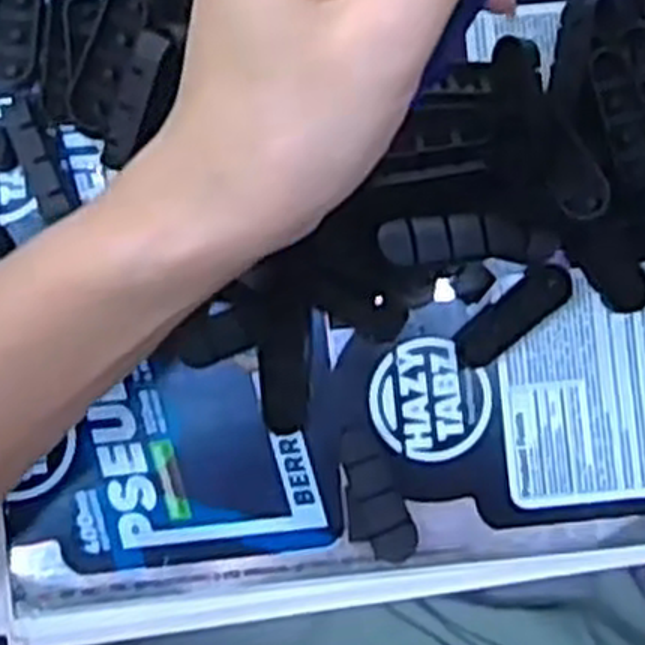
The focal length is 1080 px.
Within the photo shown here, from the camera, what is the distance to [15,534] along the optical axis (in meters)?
0.383

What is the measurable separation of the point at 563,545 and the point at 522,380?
6.0cm

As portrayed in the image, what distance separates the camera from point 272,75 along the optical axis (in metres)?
0.244

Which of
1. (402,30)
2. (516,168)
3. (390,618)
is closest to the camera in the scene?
(402,30)

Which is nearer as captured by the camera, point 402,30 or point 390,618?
point 402,30

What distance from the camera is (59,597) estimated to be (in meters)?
0.377

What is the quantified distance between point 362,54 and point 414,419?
0.570 feet

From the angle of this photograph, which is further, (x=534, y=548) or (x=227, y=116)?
(x=534, y=548)

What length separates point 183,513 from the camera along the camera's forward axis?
15.12 inches

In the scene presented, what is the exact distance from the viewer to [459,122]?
362mm

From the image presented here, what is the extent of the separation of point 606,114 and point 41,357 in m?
0.204

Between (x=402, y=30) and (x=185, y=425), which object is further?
(x=185, y=425)

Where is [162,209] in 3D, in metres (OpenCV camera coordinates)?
(-0.038, -0.027, 0.259)

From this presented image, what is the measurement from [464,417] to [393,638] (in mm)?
164

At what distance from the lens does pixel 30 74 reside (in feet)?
1.233

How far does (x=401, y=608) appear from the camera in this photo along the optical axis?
508 millimetres

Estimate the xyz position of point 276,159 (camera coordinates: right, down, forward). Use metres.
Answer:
(-0.011, -0.038, 0.250)

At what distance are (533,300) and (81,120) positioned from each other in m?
0.167

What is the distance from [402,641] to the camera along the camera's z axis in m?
0.504

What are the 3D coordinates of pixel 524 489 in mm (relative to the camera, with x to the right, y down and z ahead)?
(72, 59, 384)

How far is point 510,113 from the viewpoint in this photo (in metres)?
0.357

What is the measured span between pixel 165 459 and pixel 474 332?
11.8cm

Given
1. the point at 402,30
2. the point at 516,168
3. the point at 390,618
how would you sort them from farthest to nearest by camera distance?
the point at 390,618
the point at 516,168
the point at 402,30
